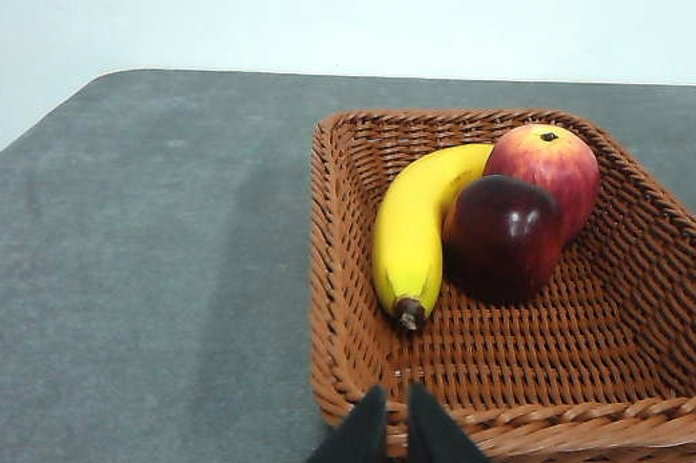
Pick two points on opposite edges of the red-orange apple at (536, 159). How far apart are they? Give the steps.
True size ≈ 6.8 cm
Edges: (504, 133), (592, 205)
Size in pixels = √((592 − 504)² + (205 − 133)²) = 114 px
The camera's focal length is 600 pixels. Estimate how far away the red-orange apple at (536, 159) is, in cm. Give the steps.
Depth = focal length × true size / size in pixels = 600 × 6.8 / 114 = 35.8 cm
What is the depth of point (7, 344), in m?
0.309
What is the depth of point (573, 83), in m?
0.744
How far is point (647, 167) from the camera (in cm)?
53.5
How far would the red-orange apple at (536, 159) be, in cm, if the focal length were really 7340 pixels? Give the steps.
Depth = focal length × true size / size in pixels = 7340 × 6.8 / 114 = 437.8 cm
